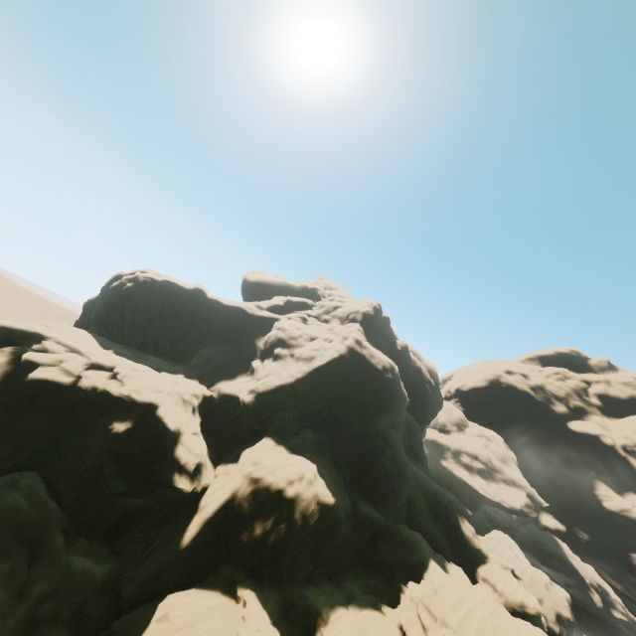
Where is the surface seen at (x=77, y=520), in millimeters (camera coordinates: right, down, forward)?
(-18365, 15412, 24234)

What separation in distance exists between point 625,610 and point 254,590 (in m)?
85.7

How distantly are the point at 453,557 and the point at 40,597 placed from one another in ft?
137

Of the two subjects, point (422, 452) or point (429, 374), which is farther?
point (429, 374)

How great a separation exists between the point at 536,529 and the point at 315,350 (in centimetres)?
7908

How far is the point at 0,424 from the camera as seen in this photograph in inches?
988

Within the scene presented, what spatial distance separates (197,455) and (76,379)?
42.2 ft

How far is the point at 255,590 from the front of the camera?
21562 mm

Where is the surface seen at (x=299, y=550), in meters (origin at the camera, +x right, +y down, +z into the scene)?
(-1.44, 18.14, 24.86)

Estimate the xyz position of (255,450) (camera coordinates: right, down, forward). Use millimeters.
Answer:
(-5746, 12274, 29422)

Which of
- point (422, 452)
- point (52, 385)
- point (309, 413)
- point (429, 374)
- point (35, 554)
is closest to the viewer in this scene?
point (35, 554)

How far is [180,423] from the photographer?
25.6 metres

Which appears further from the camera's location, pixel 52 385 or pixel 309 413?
pixel 309 413

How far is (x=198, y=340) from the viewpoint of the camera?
49062mm

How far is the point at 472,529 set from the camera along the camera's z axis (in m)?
44.2

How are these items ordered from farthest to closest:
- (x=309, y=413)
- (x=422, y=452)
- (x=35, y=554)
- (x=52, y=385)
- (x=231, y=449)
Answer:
(x=422, y=452) → (x=309, y=413) → (x=231, y=449) → (x=52, y=385) → (x=35, y=554)

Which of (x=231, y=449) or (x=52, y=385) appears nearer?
(x=52, y=385)

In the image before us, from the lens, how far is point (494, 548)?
58.3m

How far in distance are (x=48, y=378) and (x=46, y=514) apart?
10407 millimetres

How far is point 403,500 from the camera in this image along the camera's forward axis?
129ft

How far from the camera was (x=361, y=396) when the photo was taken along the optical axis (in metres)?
40.3

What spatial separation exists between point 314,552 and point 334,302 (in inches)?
1560

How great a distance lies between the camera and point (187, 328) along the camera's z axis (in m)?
48.5
